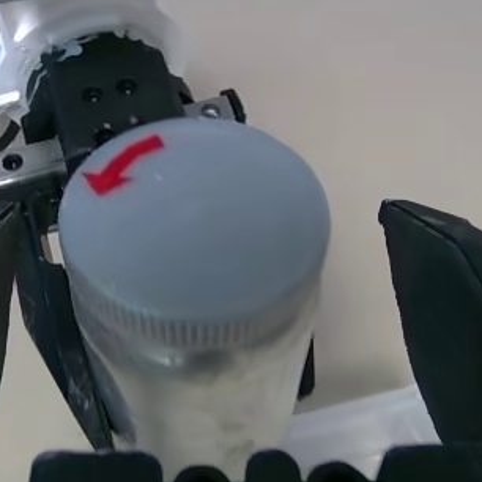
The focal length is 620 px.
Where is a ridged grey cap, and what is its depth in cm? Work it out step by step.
Position in the image: (197, 226)
Opposite edges: (60, 232), (329, 232)
Apparent span = 329 - 60 = 269 px
Actual span: about 5.3 cm
Distance from the camera = focal length * actual span / apparent span = 620 * 5.3 / 269 = 12.2 cm
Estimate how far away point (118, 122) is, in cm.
18.0
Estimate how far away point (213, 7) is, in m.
0.603
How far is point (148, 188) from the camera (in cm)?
13.0
